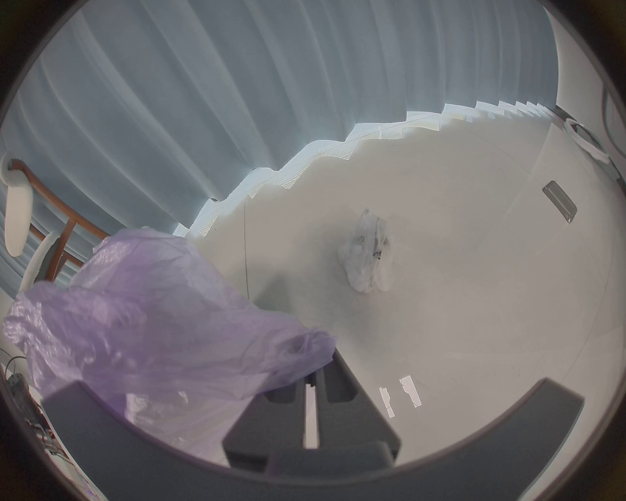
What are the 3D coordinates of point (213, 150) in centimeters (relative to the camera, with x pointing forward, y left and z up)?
(39.8, 28.5, 28.9)

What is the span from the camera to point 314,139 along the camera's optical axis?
500mm

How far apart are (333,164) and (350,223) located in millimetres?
212

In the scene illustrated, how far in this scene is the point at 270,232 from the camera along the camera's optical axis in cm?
38.4

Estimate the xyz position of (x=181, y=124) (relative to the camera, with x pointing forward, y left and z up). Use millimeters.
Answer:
(296, 335, 322)

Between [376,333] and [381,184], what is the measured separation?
29.5 centimetres

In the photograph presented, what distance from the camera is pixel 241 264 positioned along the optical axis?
1.212 feet

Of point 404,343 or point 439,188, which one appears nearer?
point 404,343

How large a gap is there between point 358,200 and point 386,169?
11.6 centimetres

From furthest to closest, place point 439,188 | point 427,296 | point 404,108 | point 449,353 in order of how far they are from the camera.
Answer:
point 404,108
point 439,188
point 427,296
point 449,353

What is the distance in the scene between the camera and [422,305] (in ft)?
0.686

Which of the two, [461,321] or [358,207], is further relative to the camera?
[358,207]

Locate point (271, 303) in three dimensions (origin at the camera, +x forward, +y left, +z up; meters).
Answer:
(0.297, 0.076, -0.096)

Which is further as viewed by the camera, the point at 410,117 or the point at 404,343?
the point at 410,117

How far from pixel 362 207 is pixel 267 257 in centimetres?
22.2

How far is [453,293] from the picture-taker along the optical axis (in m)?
0.197

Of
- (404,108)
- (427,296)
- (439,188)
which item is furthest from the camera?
(404,108)

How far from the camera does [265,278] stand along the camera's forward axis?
0.327m

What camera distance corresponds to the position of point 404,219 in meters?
0.285

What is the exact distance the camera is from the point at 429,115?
0.409 meters

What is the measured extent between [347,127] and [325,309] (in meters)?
0.513

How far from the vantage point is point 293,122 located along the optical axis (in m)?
0.421

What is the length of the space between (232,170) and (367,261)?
1.615 feet
